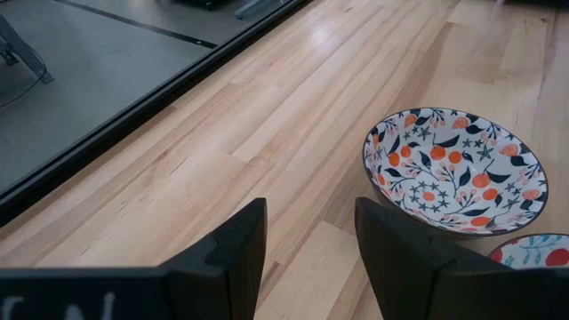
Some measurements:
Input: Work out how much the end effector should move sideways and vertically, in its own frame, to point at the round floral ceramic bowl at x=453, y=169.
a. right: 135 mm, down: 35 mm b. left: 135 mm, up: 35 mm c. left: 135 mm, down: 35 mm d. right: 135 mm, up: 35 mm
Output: a.
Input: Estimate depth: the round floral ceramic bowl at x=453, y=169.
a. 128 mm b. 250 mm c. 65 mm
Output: b.
